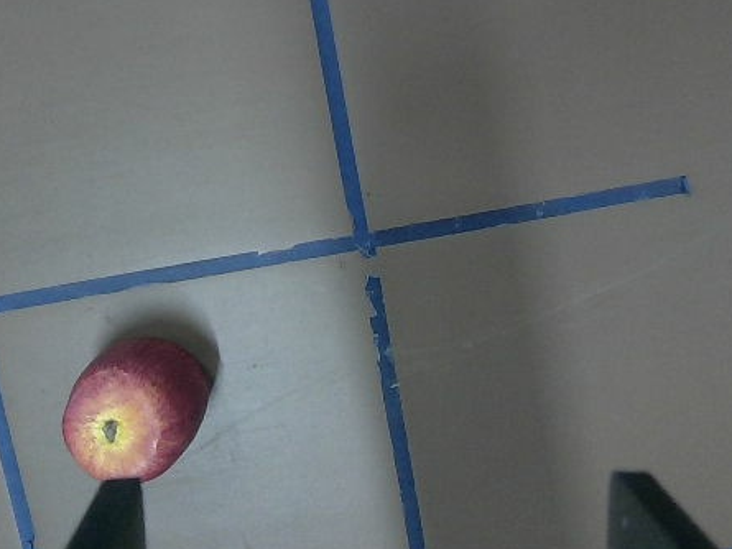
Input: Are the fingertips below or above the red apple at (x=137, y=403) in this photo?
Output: Below
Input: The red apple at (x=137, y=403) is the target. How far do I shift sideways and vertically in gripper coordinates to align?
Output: Left by 10.6 cm, down by 6.6 cm
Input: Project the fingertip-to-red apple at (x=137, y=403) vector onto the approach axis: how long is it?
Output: ~23.2 cm
